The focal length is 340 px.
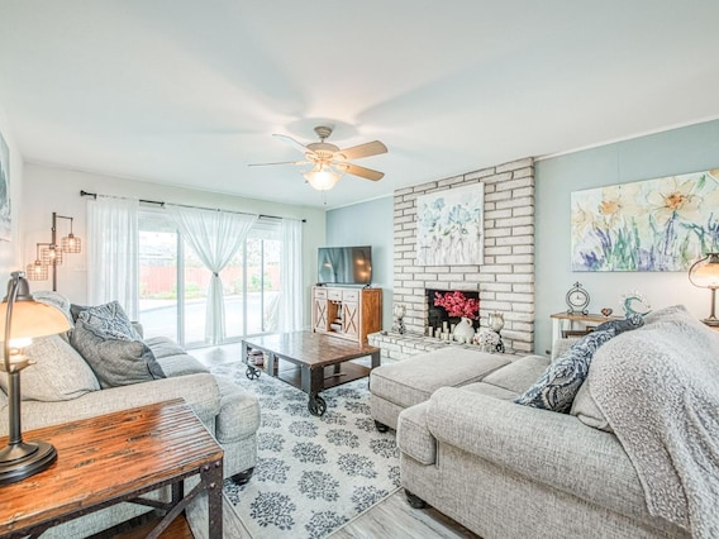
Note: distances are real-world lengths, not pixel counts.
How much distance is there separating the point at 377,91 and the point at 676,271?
113 inches

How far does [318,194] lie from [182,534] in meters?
4.63

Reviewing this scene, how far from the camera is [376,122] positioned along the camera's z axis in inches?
107

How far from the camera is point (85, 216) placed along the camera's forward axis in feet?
13.9

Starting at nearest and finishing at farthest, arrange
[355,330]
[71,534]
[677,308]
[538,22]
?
[71,534] → [538,22] → [677,308] → [355,330]

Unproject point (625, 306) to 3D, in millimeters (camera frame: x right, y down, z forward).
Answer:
(2359, 330, 3017)

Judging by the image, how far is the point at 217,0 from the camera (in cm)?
154

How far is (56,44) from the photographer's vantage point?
73.0 inches

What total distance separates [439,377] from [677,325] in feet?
4.23

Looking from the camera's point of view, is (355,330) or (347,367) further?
(355,330)

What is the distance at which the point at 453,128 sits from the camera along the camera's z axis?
2.87 metres

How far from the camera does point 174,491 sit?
1.56m

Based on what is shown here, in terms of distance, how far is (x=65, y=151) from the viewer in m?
3.53

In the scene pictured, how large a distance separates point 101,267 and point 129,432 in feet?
12.4

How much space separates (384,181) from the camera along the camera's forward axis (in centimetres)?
466

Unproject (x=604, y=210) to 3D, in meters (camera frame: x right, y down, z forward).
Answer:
(2.32, -0.56, 3.22)

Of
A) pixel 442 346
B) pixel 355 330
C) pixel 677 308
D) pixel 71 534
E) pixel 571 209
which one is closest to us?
pixel 71 534

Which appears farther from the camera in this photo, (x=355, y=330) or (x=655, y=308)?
(x=355, y=330)

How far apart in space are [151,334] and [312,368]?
3136mm

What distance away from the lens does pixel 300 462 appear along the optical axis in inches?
85.1

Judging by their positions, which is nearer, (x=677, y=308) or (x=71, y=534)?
(x=71, y=534)

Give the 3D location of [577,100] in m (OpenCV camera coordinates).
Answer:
(1.54, -1.19, 2.41)

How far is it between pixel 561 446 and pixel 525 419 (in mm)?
151
